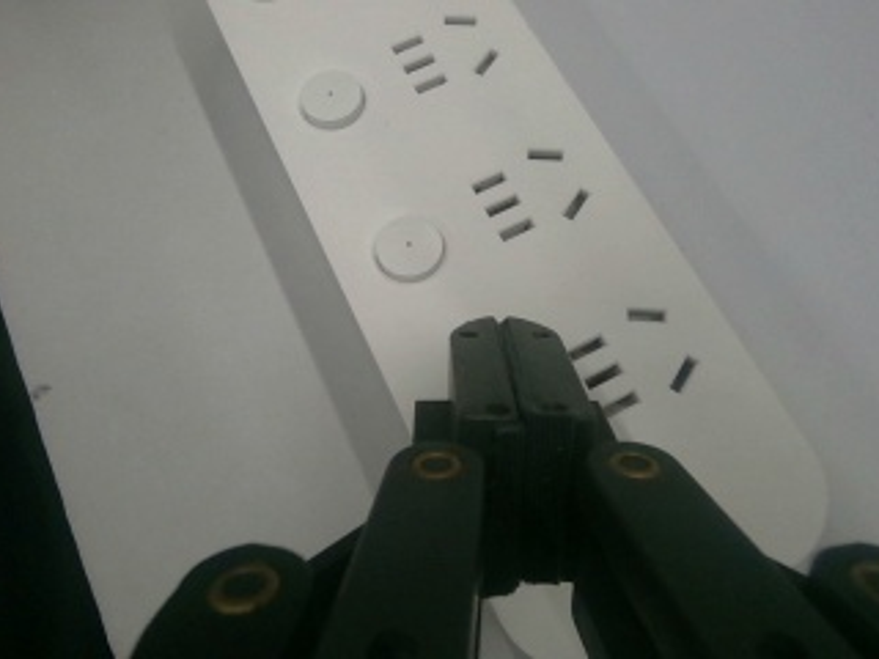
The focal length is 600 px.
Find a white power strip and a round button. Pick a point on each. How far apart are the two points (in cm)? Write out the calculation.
White power strip: pixel (482, 215), depth: about 12.8 cm
Round button: pixel (328, 97), depth: about 13.7 cm
Offset in the image plane: about 4.5 cm
Depth offset = 13.7 - 12.8 = 0.9 cm
Straight-line distance = sqrt(offset in the image plane^2 + depth offset^2) = sqrt(4.5^2 + 0.9^2) = 4.6 cm
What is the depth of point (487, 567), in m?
0.07
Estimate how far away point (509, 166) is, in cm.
13.2
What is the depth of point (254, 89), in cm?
14.0
